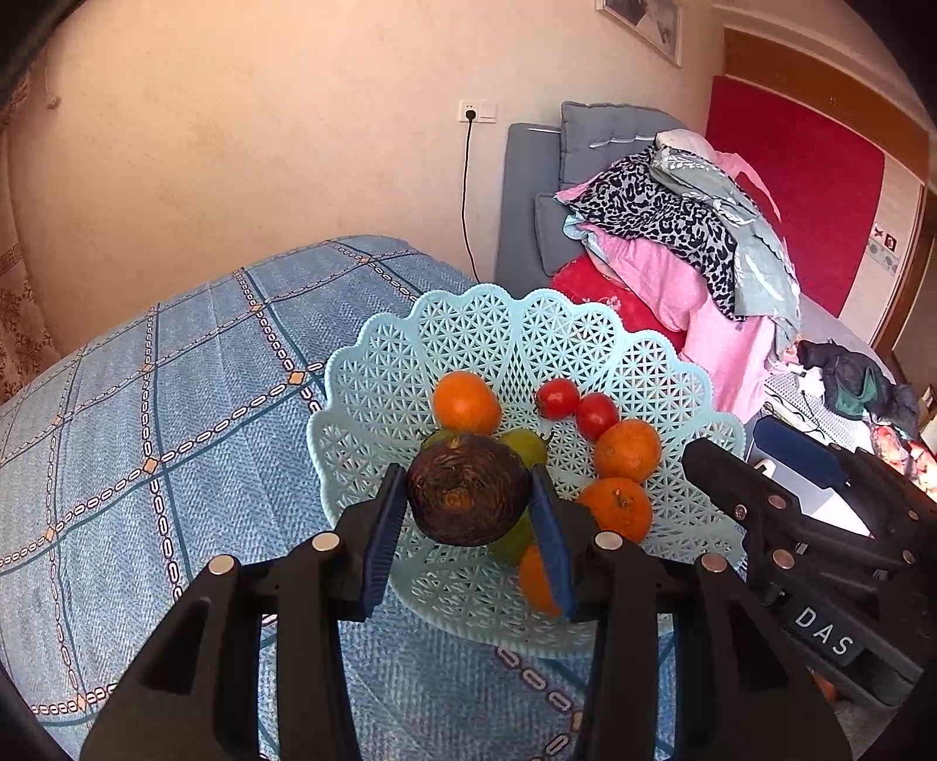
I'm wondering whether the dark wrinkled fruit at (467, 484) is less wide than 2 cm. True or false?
false
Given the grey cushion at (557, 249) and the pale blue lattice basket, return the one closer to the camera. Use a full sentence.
Comparing how far the grey cushion at (557, 249) and the pale blue lattice basket are from the camera, the nearer is the pale blue lattice basket.
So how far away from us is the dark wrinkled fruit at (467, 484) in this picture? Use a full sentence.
The dark wrinkled fruit at (467, 484) has a depth from the camera of 10.8 cm.
